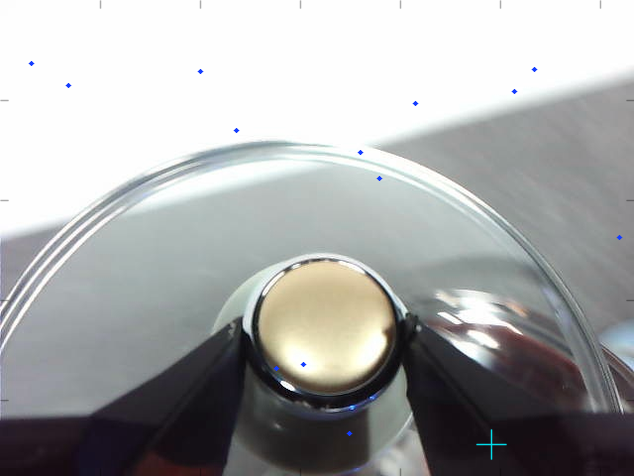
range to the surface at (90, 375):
519 mm.
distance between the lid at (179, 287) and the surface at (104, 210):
414 mm.
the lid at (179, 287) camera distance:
609 mm.
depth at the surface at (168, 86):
618 mm.
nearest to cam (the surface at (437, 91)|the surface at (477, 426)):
The surface at (477, 426).
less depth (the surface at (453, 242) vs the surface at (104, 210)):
The surface at (104, 210).
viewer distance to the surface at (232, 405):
110 mm.
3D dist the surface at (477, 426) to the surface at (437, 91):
756 mm.
